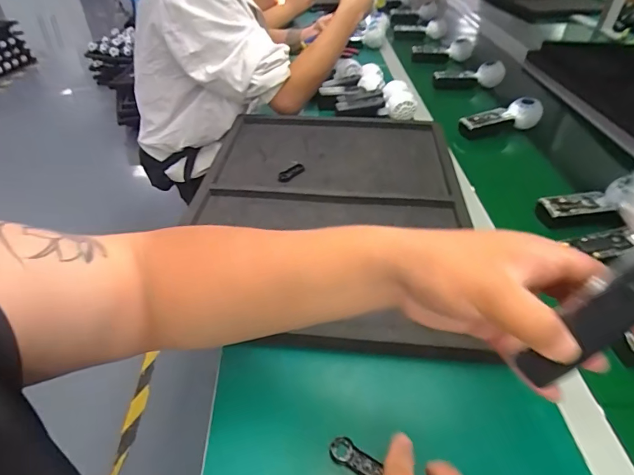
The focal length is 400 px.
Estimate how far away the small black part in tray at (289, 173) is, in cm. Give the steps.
Endpoints: (278, 180), (304, 166)
Actual span ≈ 5.3 cm
Apparent span = √((304 - 278)² + (180 - 166)²) = 30 px
Depth = focal length · actual span / apparent span = 400 · 5.3 / 30 = 70.7 cm
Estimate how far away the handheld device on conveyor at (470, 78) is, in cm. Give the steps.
Endpoints: (432, 78), (505, 73)
Actual span ≈ 18.8 cm
Apparent span = √((505 - 432)² + (78 - 73)²) = 73 px
Depth = focal length · actual span / apparent span = 400 · 18.8 / 73 = 103.0 cm
